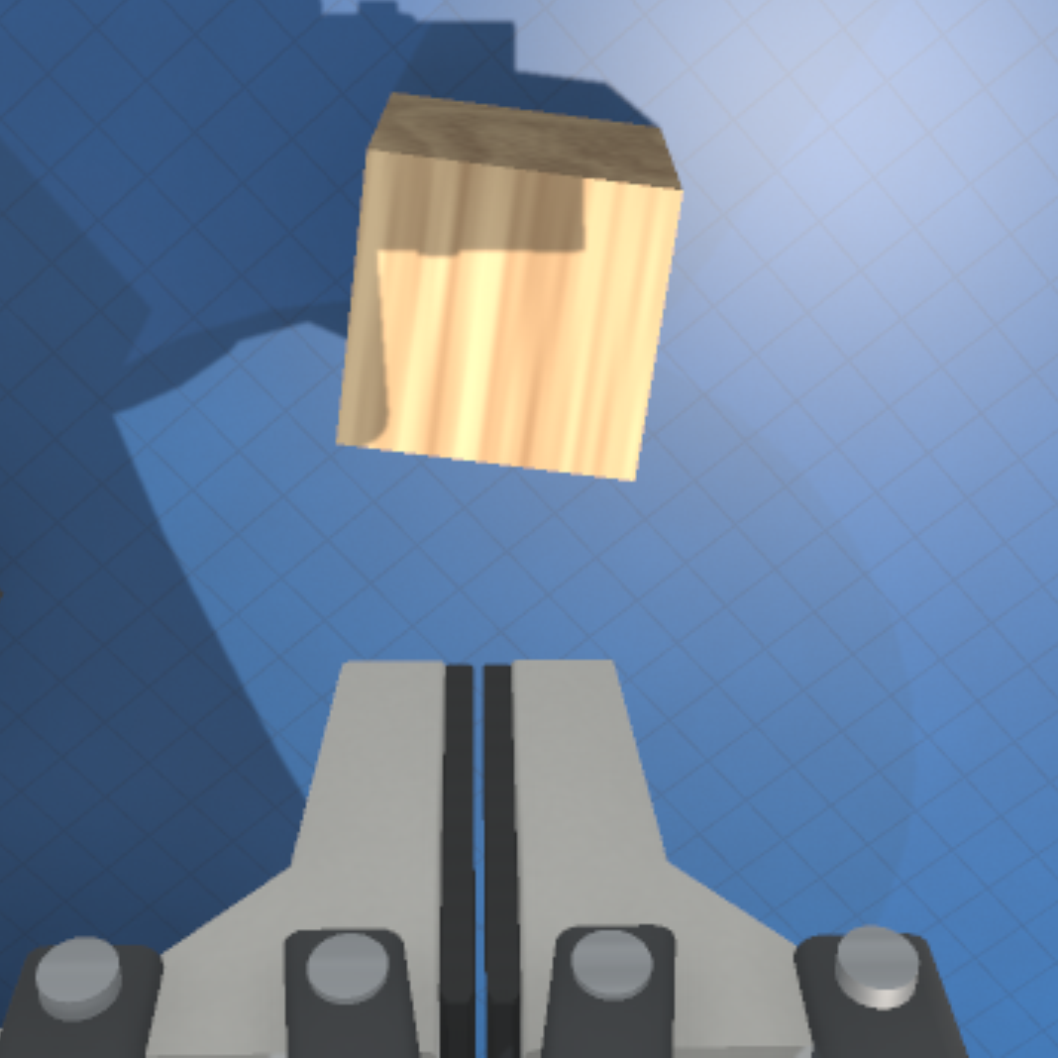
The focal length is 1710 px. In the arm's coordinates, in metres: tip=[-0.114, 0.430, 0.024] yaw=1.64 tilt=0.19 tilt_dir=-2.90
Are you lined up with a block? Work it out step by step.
Block: at (509, 286)
Going straight down, the gripper lands at: (501, 303)
Error right in the picture ≈ 0.001 m
Error up in the picture ≈ 0.002 m
Picture right, in the arm's axes = (cos(yaw), sin(yaw)) = (cos(1.64), sin(1.64)) = (-0.069, 0.998)
Picture up, in the arm's axes = (-sin(yaw), cos(yaw)) = (-0.998, -0.069)
Move = error right × picture right + error up × picture up = 0.001 × (-0.069, 0.998) + 0.002 × (-0.998, -0.069) = (-0.002, 0.001) m
New position = tip + move = (-0.114, 0.430) + (-0.002, 0.001) = (-0.116, 0.431) m
Length of the move = √((-0.002)² + 0.001²) = 0.002 m
Lined up (within 0.02 m)? 0.002 < 0.02, so yes
